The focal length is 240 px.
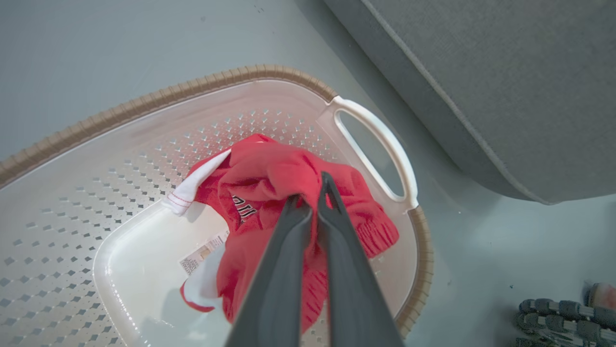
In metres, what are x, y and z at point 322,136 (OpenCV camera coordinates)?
(0.014, -0.029, 0.232)

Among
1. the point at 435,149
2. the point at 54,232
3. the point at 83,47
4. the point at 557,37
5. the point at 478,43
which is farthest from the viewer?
the point at 435,149

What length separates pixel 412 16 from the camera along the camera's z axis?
0.271 meters

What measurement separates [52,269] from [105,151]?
0.113 m

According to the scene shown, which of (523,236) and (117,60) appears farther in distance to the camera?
(523,236)

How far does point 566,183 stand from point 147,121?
39.9 centimetres

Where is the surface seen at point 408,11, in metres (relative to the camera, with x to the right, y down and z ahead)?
(0.117, -0.181, 0.271)

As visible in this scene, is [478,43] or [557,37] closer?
[557,37]

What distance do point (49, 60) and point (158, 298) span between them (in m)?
0.327

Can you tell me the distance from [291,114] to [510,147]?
25.1 centimetres

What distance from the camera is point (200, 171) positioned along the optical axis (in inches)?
9.23

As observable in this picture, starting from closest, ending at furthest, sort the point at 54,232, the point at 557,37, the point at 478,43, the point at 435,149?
1. the point at 54,232
2. the point at 557,37
3. the point at 478,43
4. the point at 435,149

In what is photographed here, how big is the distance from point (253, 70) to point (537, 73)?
0.264 m

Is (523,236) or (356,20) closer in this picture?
(356,20)

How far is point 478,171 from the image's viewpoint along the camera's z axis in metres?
0.310

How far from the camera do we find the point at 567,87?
20.4 centimetres

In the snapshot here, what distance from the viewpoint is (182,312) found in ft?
0.797

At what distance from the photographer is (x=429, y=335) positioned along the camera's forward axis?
0.312 metres

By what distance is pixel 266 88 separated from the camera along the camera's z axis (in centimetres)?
20.6

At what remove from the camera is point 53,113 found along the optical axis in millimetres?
265

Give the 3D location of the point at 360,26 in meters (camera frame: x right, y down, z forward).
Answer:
(0.074, -0.198, 0.332)

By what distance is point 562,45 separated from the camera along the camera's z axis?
19.3 centimetres

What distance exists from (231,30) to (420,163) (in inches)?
15.25
